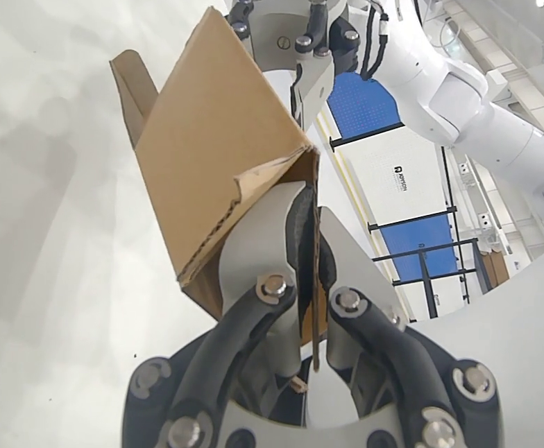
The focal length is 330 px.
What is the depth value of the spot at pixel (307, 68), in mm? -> About 174 mm
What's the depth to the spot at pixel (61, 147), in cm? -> About 26.3 cm
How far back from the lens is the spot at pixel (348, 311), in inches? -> About 3.4 in
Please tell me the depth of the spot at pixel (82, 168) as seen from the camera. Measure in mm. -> About 275 mm
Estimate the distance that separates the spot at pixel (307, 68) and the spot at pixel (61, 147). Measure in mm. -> About 199 mm
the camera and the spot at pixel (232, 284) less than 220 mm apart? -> Yes
